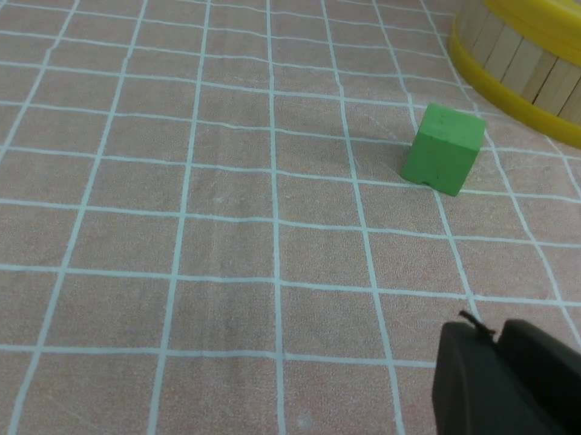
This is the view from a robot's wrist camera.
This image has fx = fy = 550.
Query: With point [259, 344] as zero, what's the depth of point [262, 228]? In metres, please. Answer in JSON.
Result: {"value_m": 0.048}
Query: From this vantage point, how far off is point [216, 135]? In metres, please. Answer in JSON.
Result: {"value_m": 0.330}
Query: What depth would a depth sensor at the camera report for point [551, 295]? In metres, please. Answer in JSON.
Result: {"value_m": 0.286}
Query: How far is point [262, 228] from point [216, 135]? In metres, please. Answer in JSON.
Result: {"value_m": 0.079}
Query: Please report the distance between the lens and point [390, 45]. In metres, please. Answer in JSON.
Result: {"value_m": 0.450}
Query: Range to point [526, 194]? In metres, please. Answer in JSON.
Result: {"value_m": 0.342}
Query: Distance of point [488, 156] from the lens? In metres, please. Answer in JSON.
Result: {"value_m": 0.364}
